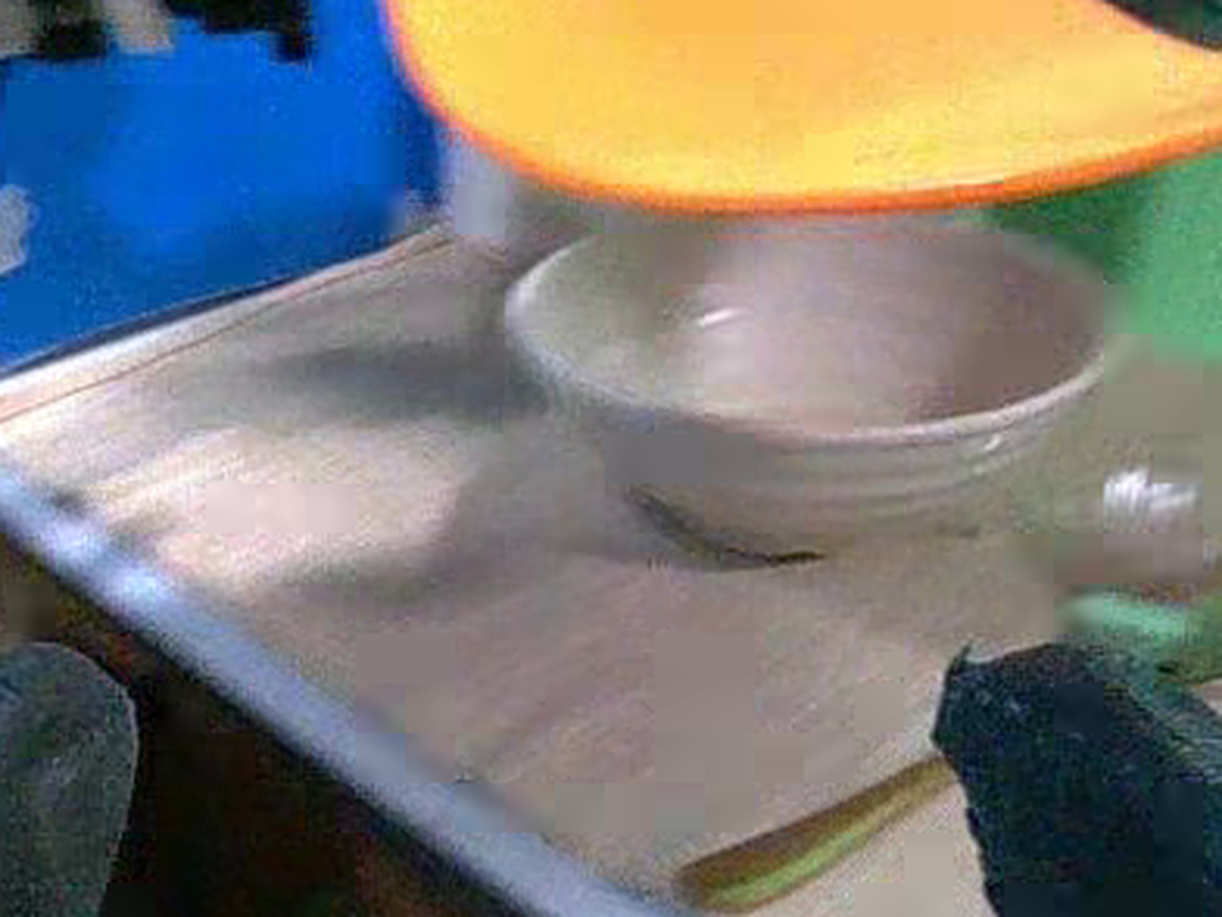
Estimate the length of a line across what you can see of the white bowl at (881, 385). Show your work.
True span ≈ 13.9 cm
Edge pixels: (551, 392), (1096, 381)
Span in pixels = √((1096 - 551)² + (392 - 381)²) = 545 px
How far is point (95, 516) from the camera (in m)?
0.405
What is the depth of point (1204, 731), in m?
0.077
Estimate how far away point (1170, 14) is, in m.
0.206
